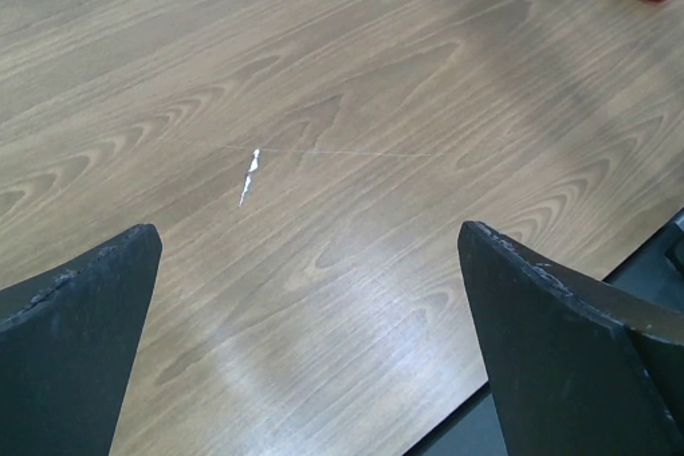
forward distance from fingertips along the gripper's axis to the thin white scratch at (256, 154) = 20 centimeters
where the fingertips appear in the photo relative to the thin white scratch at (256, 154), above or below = below
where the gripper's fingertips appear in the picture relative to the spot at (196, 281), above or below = above
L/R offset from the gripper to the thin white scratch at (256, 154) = 4 centimeters left
